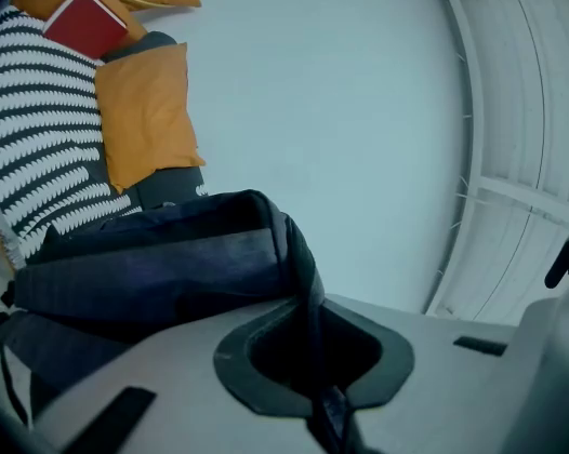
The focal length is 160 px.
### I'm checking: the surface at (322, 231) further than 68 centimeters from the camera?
yep

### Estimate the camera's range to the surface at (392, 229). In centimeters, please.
114.6 centimeters from the camera.

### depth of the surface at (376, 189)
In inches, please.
About 38.3 inches from the camera.

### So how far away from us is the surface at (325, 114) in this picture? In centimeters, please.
I'd say 72.8 centimeters.

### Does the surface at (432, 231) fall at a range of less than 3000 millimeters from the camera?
yep

